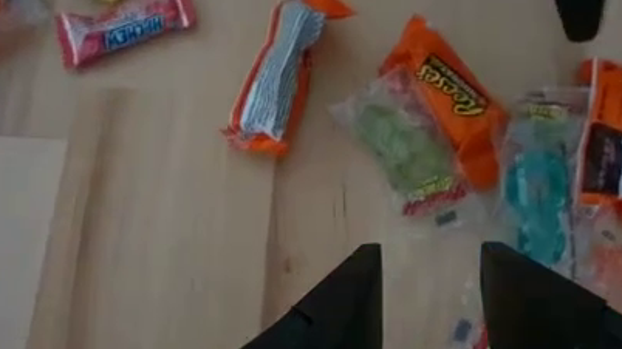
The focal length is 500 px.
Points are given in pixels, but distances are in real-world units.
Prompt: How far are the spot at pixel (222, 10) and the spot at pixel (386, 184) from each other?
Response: As the crow flies, the spot at pixel (222, 10) to the spot at pixel (386, 184) is 114mm.

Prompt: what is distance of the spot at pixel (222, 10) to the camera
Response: Seen from the camera, the spot at pixel (222, 10) lies at a depth of 245mm.

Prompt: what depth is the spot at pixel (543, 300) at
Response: The photo places the spot at pixel (543, 300) at a depth of 72mm.

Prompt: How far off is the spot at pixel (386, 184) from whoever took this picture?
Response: The spot at pixel (386, 184) lies at roughly 214mm from the camera.

